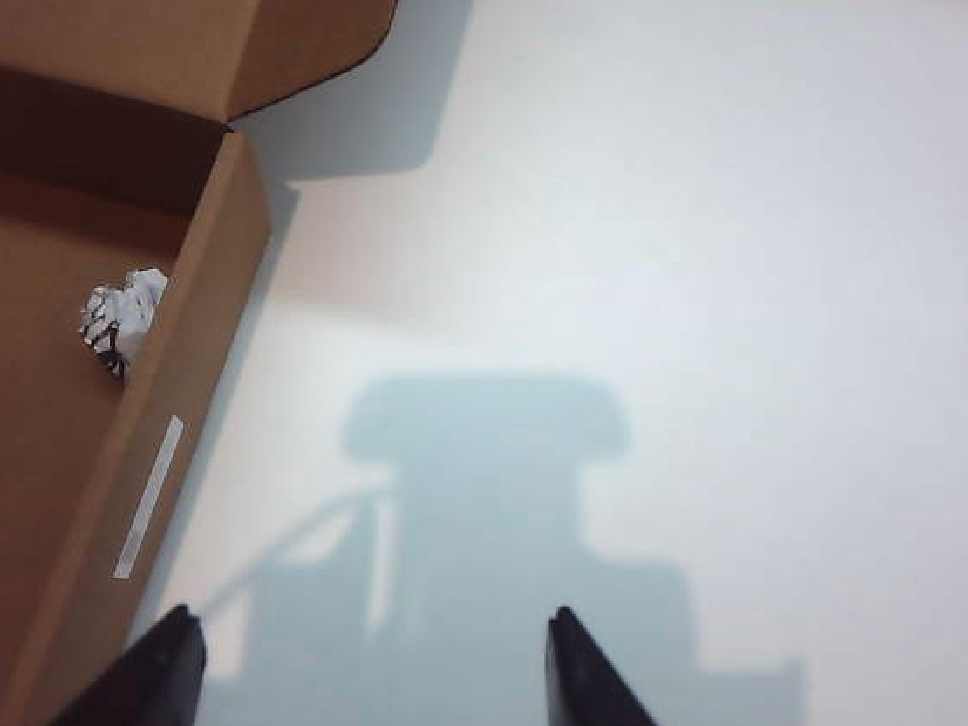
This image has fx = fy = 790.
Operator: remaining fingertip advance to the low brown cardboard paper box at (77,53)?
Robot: 162 millimetres.
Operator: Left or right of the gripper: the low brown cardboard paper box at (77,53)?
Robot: Left.
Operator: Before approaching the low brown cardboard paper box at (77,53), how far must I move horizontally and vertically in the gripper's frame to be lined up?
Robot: 97 millimetres left, then 32 millimetres up.
